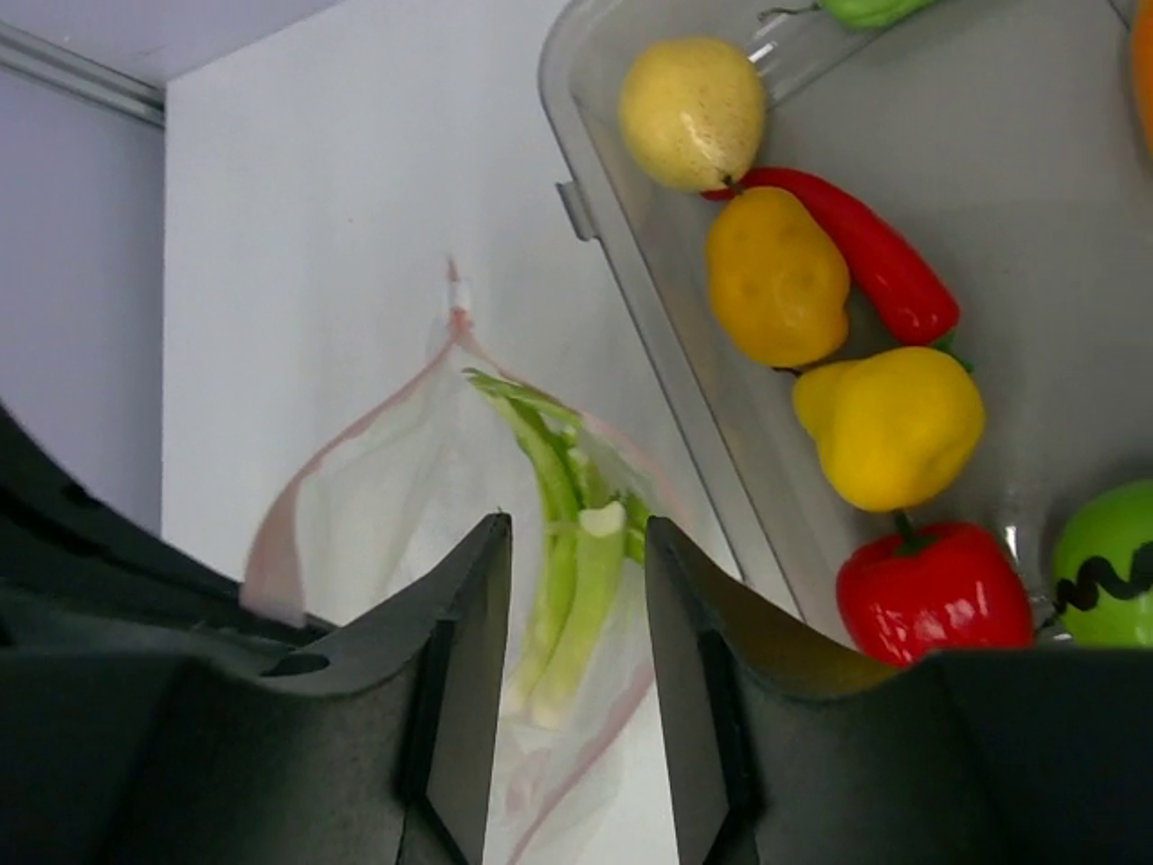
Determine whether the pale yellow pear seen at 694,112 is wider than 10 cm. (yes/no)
No.
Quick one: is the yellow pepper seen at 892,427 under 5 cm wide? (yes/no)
No.
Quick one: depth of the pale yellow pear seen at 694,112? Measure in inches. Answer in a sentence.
In camera coordinates, the pale yellow pear seen at 694,112 has a depth of 13.5 in.
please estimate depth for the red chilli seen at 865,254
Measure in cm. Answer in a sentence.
The estimated depth of the red chilli seen at 865,254 from the camera is 34.0 cm.
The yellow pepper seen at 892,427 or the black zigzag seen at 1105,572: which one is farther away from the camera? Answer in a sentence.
Comparing the black zigzag seen at 1105,572 and the yellow pepper seen at 892,427, the more distant object is the yellow pepper.
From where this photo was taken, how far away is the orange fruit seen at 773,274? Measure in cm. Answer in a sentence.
The camera sees the orange fruit seen at 773,274 at a depth of 33.3 cm.
